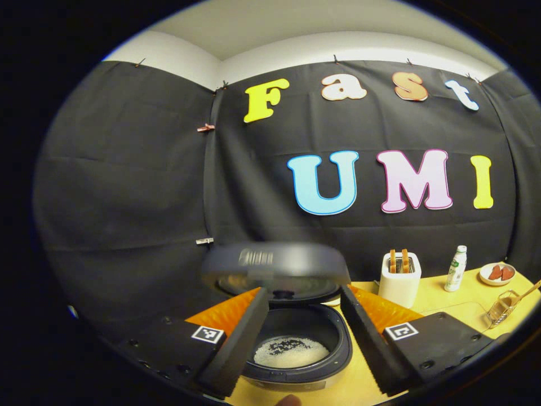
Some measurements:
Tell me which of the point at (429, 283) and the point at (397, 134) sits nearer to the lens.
The point at (429, 283) sits closer.

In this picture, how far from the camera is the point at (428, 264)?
Around 21.3in.

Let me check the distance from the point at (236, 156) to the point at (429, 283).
The distance is about 47.2in.

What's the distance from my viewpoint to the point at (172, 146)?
It's about 32.9in away.

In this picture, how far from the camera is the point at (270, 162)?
Depth: 35.3in.

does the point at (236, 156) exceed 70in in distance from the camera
nope

